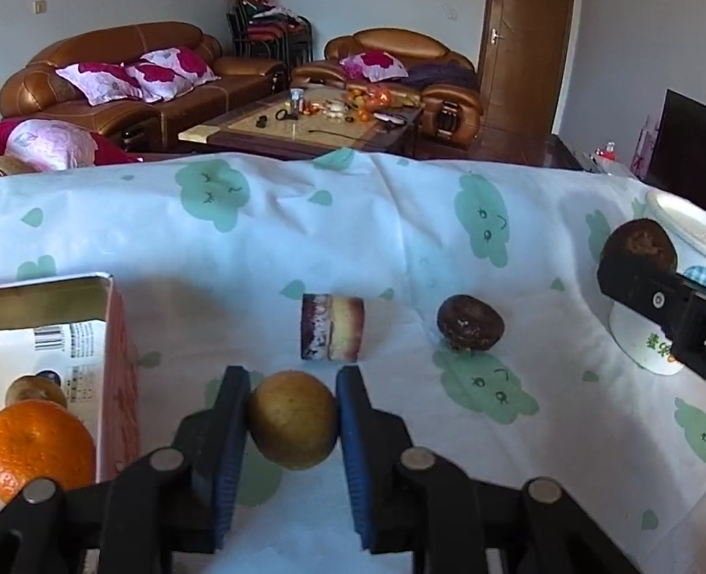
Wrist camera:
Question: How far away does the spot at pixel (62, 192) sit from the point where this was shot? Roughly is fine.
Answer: approx. 20 cm

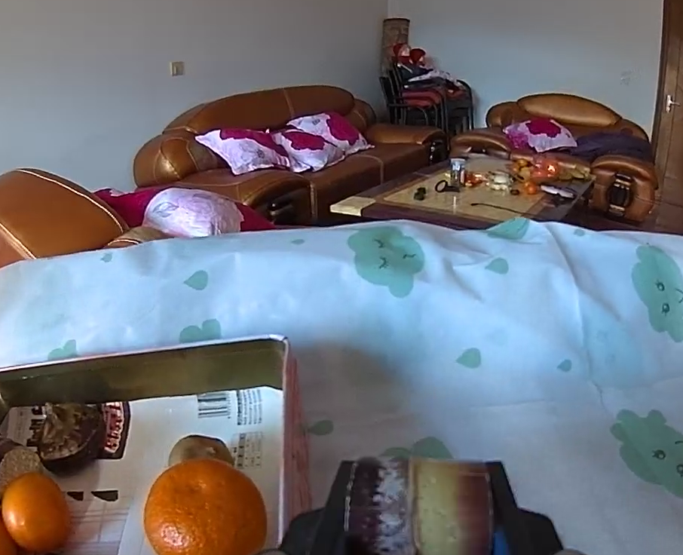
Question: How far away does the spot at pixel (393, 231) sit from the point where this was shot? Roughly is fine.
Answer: approx. 29 cm

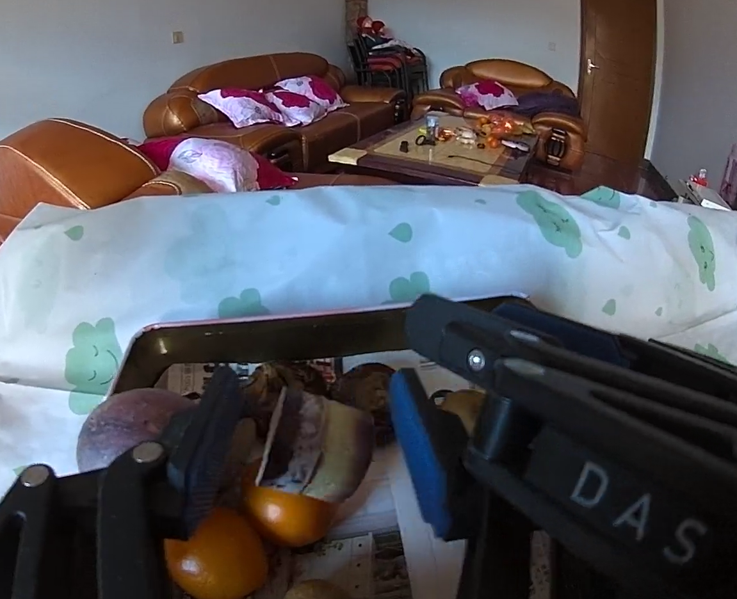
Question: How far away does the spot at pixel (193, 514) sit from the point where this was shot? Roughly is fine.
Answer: approx. 7 cm

